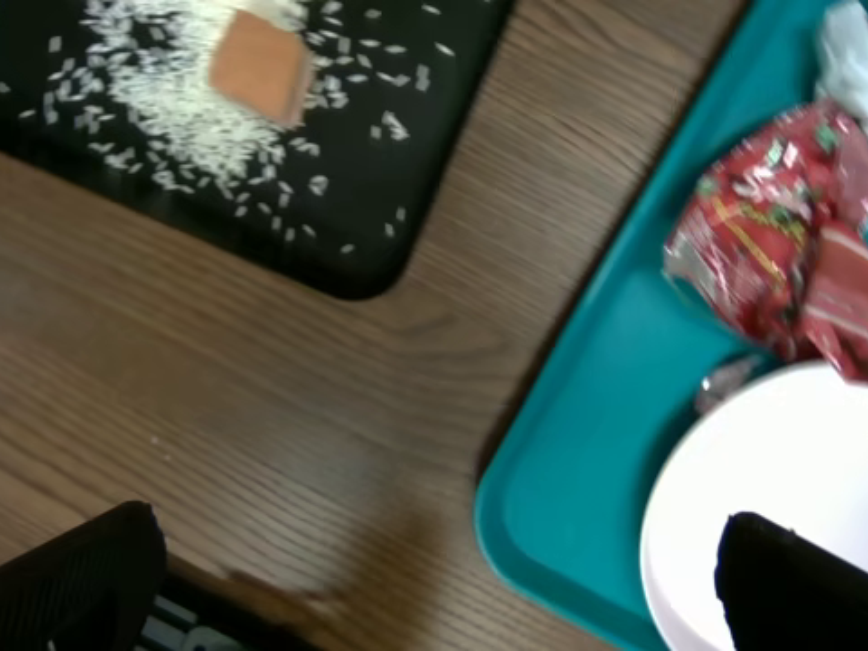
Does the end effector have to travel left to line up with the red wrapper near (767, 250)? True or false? False
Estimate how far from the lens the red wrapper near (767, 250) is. 0.258 m
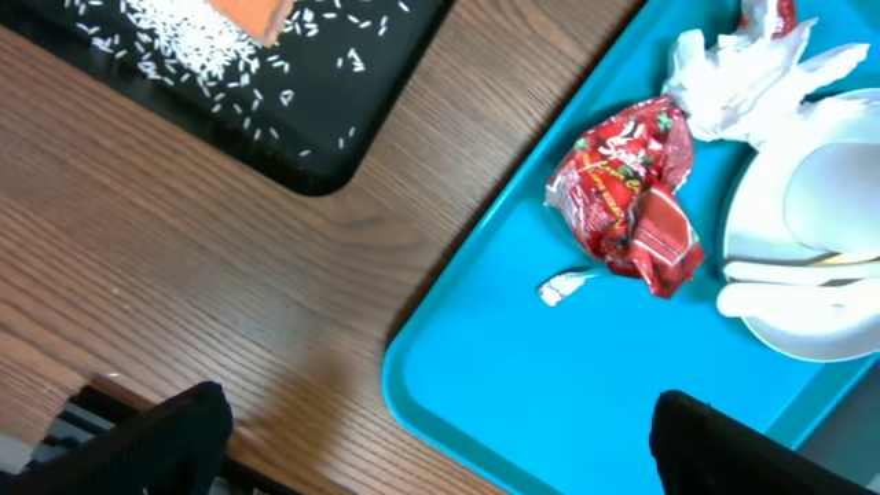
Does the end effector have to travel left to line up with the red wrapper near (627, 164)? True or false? False
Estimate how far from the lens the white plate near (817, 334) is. 0.325 m
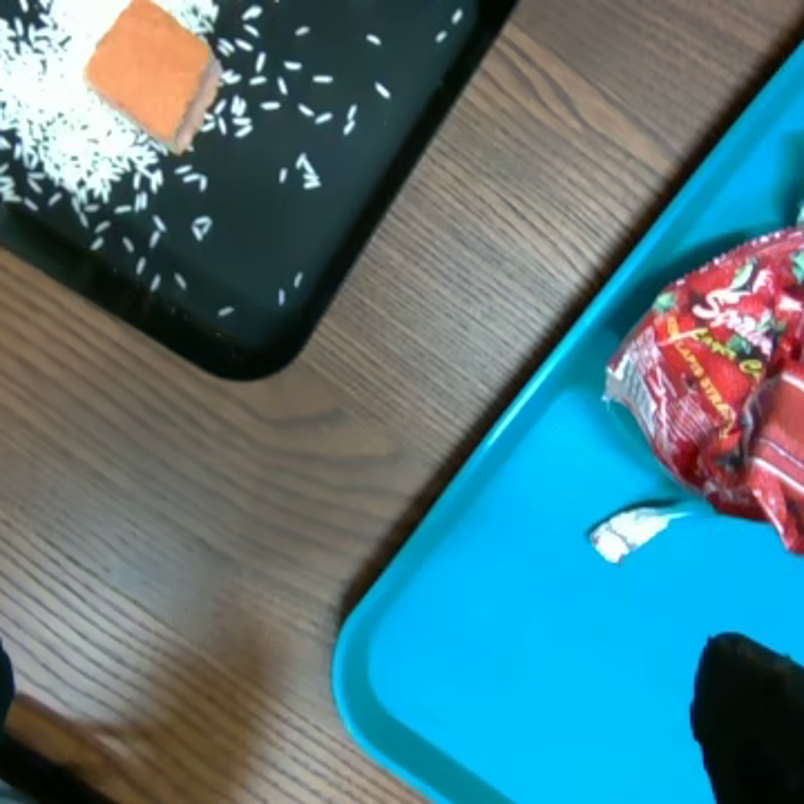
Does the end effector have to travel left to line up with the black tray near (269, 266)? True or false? True
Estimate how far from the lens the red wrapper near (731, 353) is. 0.275 m
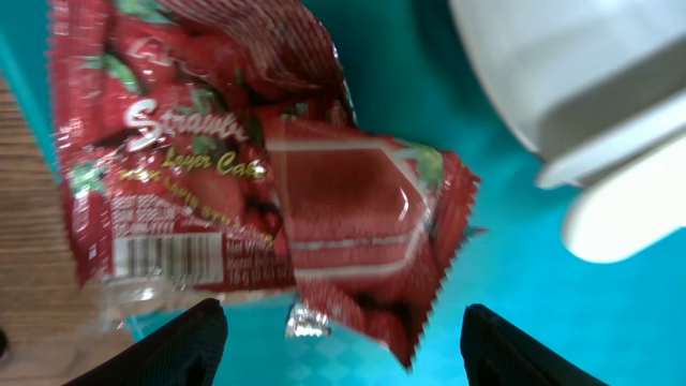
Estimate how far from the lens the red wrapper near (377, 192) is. 0.089 m
